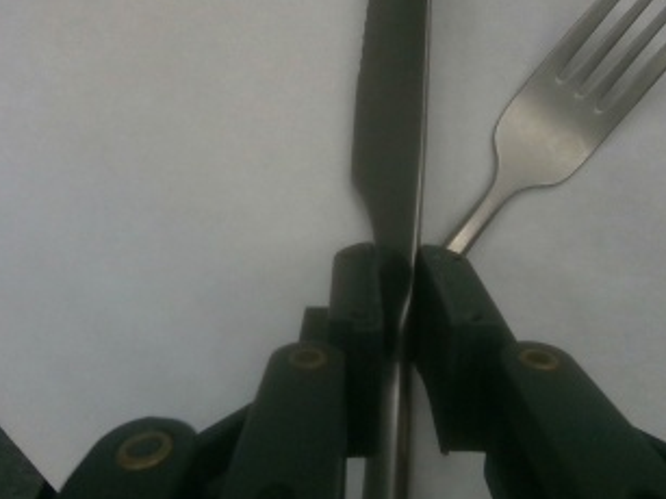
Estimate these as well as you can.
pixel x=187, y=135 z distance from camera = 12.4 centimeters.
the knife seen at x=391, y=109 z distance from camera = 9.5 centimeters.
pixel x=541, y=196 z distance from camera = 11.5 centimeters.
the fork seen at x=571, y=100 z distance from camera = 11.2 centimeters.
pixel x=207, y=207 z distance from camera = 12.3 centimeters.
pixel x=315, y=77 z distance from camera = 12.1 centimeters.
